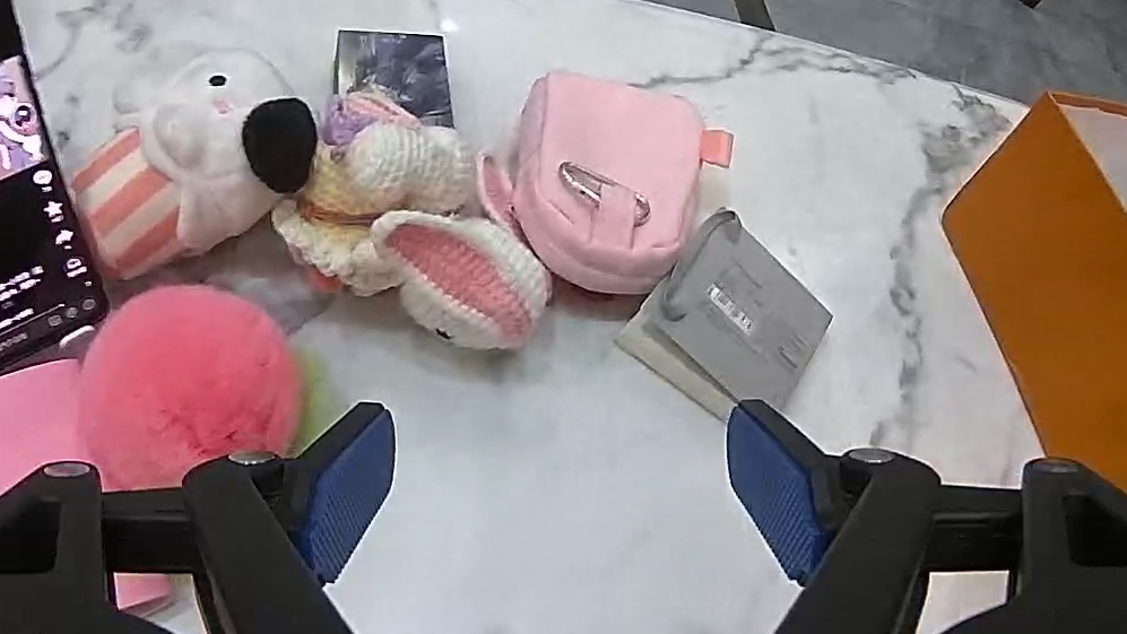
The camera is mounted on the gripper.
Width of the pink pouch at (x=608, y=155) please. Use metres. 0.08 m.
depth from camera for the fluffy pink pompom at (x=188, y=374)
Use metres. 0.25 m.
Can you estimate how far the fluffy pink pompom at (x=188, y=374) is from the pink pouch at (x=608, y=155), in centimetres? 22 cm.
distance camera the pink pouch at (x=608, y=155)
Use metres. 0.40 m.
